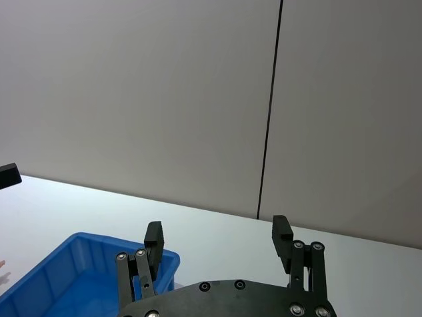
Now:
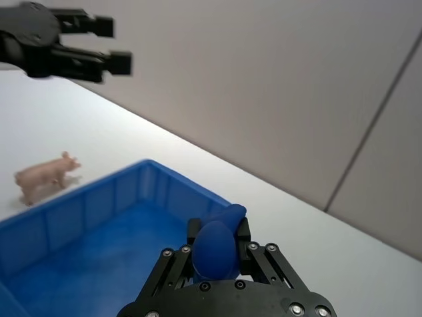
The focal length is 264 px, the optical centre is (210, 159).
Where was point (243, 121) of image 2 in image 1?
[163, 161]
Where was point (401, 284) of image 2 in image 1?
[327, 261]
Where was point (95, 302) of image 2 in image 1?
out of view
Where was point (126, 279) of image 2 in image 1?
out of view
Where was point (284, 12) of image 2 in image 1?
[165, 62]
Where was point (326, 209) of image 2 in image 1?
[257, 216]
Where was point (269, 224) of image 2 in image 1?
[209, 250]
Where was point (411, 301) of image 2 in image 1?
[335, 273]
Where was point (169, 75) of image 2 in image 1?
[81, 137]
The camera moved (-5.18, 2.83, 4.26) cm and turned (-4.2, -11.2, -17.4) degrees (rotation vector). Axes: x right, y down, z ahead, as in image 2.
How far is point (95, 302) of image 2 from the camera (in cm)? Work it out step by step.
Match in image 1: out of view, so can't triangulate
Depth by eye ~ 27.3 cm
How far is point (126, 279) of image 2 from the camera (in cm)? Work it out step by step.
Match in image 1: out of view, so can't triangulate
Depth by eye ~ 30.3 cm
